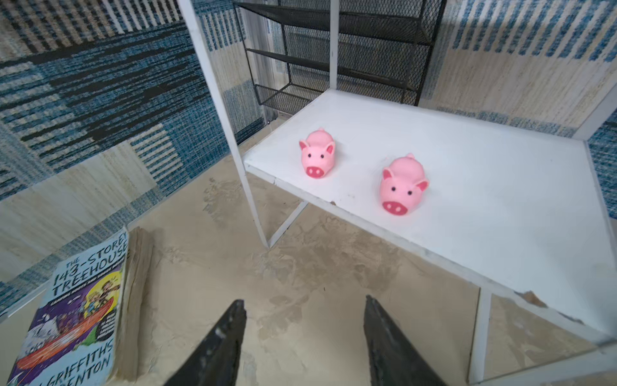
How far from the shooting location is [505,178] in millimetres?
188

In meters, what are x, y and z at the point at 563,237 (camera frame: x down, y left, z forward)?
(0.030, -0.176, 0.148)

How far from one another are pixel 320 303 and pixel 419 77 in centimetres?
38.7

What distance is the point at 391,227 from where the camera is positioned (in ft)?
0.533

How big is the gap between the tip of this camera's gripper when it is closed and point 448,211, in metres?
0.139

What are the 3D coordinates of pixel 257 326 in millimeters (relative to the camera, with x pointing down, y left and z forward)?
(160, 60, 272)

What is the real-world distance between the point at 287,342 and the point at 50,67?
0.480 m

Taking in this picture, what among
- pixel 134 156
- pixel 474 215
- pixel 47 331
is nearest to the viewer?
pixel 474 215

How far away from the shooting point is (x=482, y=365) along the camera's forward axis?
0.757ft

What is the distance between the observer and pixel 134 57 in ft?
1.250

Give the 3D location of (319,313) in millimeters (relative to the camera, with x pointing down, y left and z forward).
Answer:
(148, -18, 278)

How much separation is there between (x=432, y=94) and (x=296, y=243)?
37.1 centimetres

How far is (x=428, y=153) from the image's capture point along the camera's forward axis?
0.709ft

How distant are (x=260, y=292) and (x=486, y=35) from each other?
49.5 cm

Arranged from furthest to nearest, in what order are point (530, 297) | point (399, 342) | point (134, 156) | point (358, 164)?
point (134, 156), point (358, 164), point (530, 297), point (399, 342)

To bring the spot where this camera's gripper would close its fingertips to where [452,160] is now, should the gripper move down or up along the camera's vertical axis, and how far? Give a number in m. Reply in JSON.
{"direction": "up", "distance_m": 0.077}

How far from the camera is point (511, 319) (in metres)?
0.258

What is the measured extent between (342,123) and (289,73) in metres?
0.367

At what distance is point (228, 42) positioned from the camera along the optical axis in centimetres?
50.9

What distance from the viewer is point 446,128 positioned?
9.54 inches

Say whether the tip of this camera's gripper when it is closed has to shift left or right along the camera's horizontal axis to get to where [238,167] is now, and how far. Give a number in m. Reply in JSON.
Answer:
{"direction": "left", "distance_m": 0.070}

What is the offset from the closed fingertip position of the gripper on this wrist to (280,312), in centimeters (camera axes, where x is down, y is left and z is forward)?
(9.8, 3.1, 18.7)

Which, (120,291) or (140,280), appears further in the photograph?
(140,280)

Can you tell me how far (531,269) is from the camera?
0.135m

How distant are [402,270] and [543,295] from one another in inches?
7.43

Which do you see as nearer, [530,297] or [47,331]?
[530,297]
